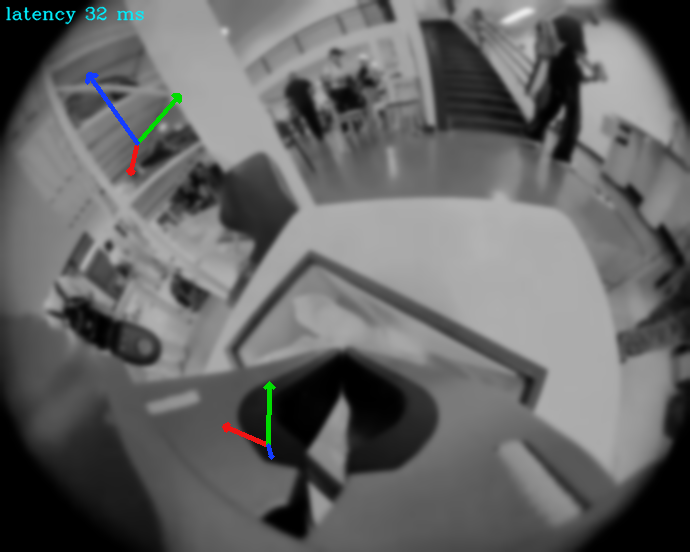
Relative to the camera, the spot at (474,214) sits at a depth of 212 mm.
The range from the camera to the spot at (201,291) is 1466 mm.
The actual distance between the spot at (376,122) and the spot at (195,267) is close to 3267 mm.
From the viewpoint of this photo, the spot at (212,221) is 870 mm away.
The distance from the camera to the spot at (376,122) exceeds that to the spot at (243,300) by 1921 mm.
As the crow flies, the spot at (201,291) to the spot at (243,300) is 1843 mm.
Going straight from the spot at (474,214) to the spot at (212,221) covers 1273 mm.
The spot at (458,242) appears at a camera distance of 199 mm.
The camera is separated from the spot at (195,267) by 612 mm.
